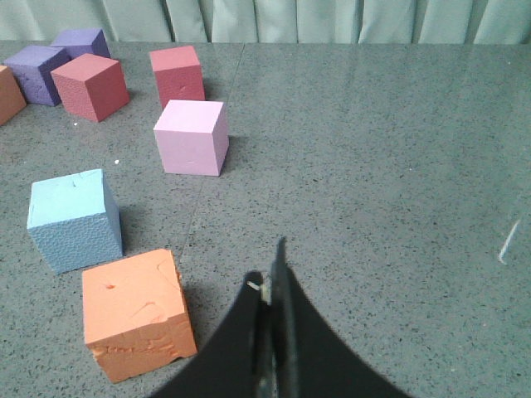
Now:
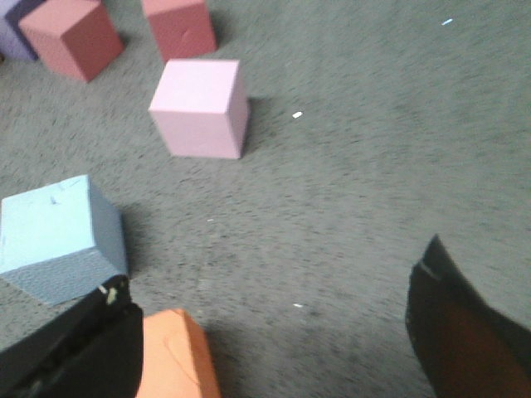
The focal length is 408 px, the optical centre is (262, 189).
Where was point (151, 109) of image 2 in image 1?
[154, 129]
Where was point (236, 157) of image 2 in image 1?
[216, 174]
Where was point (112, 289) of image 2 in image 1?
on the gripper
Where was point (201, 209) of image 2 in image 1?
[185, 208]
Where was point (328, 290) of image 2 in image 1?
hidden
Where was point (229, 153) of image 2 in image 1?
[211, 170]
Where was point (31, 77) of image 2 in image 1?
[52, 117]
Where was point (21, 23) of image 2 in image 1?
[51, 73]
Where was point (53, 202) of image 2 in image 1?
[74, 185]
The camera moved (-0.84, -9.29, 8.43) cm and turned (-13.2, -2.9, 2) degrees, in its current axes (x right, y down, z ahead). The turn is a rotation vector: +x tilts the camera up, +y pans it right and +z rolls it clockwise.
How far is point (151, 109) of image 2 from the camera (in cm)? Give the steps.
Same point in image 1: (154, 129)
Lens distortion: small
Without the rotation = (154, 129) rotated by (13.2, 2.9, -2) degrees = (166, 33)
Disparity in y = 33 − 109 = -76 px
Pixels from centre = 33 − 189 = -156 px
Depth = (focal length × move down − pixels from centre × move ahead) ÷ disparity = (408 × (-9.29) − (-156) × 8.43) ÷ (-76) = (-3790.32 − (-1315.08)) ÷ (-76) = -2475.24 ÷ (-76) = 32.6 cm
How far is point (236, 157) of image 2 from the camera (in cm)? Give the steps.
Same point in image 1: (216, 174)
Lens distortion: small
Without the rotation = (216, 174) rotated by (13.2, 2.9, -2) degrees = (233, 79)
Disparity in y = 79 − 157 = -78 px
Pixels from centre = 79 − 189 = -110 px
Depth = (focal length × move down − pixels from centre × move ahead) ÷ disparity = (408 × (-9.29) − (-110) × 8.43) ÷ (-78) = (-3790.32 − (-927.3)) ÷ (-78) = -2863.02 ÷ (-78) = 36.7 cm
